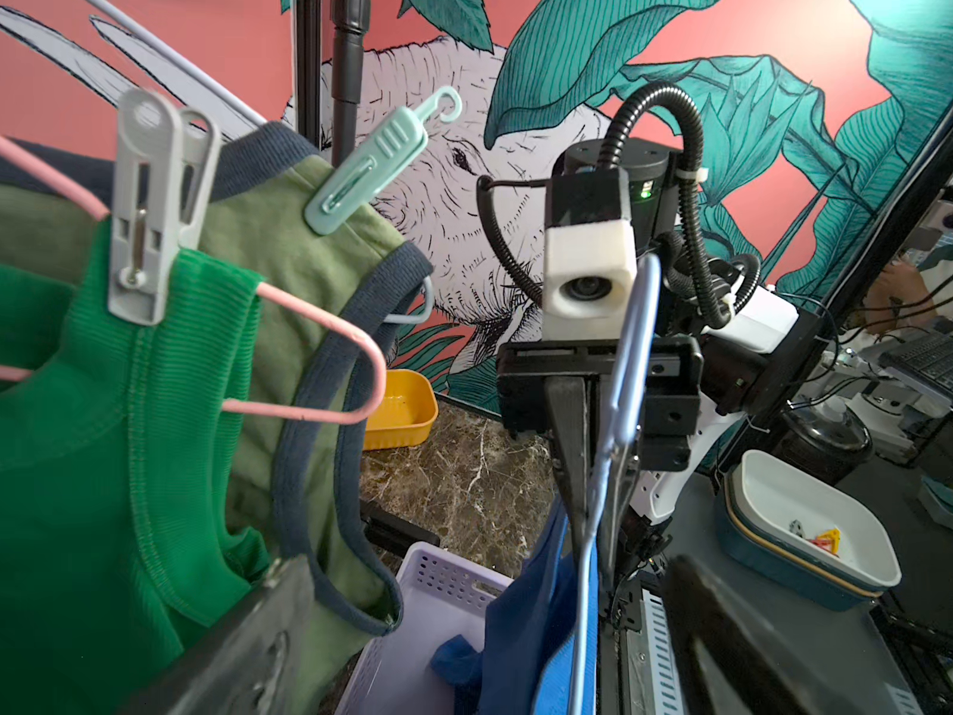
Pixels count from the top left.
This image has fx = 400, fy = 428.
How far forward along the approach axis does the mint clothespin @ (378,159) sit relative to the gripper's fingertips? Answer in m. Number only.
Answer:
0.10
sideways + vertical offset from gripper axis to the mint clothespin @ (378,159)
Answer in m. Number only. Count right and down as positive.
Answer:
(-0.04, -0.08)
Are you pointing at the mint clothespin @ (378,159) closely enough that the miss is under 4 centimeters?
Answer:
No
